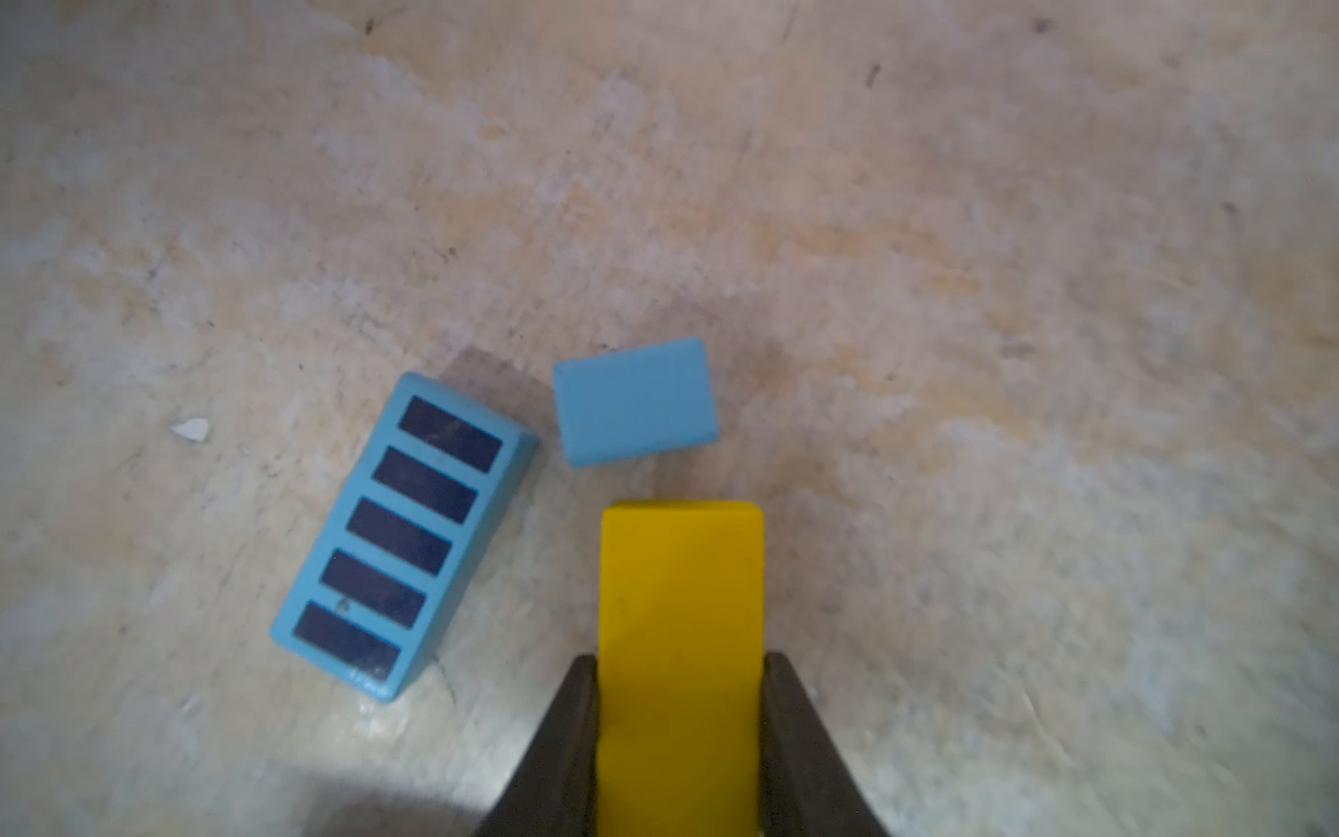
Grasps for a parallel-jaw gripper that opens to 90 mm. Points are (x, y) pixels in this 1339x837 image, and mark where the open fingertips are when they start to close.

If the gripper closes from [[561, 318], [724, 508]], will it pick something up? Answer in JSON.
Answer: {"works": true}

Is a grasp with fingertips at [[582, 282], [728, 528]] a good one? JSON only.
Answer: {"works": true}

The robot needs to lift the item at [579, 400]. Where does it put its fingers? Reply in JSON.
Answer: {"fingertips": [[626, 317], [656, 508]]}

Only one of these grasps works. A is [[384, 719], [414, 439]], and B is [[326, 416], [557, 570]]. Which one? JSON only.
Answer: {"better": "B", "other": "finger_hits_object"}

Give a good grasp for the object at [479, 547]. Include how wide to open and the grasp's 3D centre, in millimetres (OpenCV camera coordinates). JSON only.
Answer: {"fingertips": [[323, 469], [526, 580]], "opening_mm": 52, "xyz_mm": [-58, 24, 107]}

